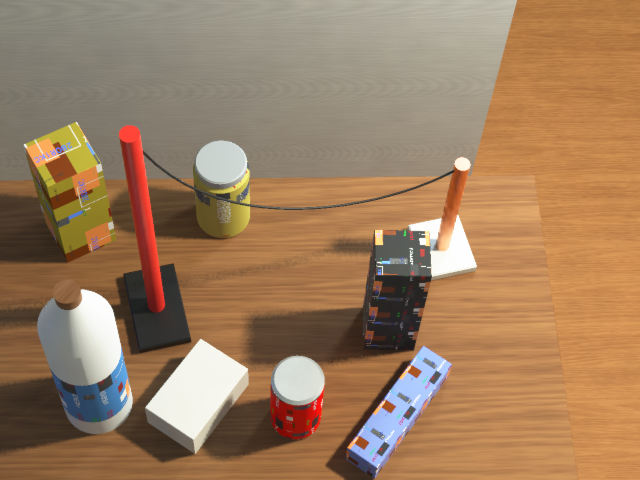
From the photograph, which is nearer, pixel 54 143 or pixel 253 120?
pixel 54 143

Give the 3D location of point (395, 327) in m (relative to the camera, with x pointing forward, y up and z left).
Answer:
(1.649, -0.114, -0.098)

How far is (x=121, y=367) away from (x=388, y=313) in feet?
1.123

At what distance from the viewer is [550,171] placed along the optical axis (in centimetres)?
271.9

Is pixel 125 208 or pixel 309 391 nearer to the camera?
pixel 309 391

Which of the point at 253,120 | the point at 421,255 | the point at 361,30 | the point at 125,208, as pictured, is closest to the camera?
the point at 421,255

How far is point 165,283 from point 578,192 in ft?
4.066

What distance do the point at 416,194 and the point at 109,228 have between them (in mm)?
442

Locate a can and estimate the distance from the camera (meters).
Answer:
(296, 397), 1.537 meters

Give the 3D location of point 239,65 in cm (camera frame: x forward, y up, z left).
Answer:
(213.7, 29.4, 13.6)

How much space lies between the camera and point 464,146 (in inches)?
93.42

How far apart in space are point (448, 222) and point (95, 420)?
20.91 inches

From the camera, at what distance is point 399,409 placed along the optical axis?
63.89 inches

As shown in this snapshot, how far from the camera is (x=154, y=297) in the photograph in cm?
166.9

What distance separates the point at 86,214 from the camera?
5.524 feet

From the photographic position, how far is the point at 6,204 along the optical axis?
70.84 inches

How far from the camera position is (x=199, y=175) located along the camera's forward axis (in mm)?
1669

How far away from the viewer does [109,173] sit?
2408 millimetres
